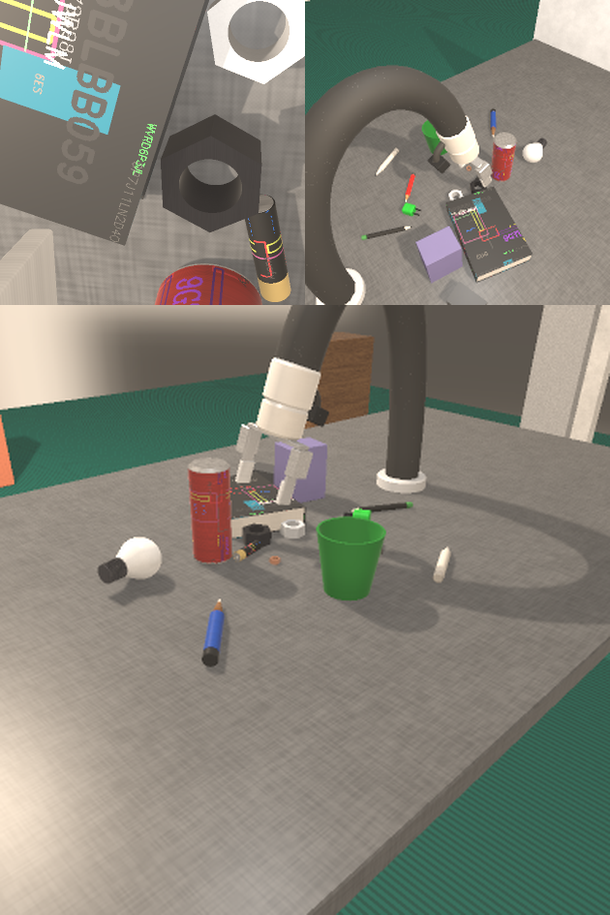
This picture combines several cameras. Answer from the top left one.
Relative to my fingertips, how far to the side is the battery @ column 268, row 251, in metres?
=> right by 0.029
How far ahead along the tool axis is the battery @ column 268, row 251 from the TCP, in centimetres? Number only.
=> 6.7
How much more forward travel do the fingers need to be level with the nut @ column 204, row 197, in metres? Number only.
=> 0.067
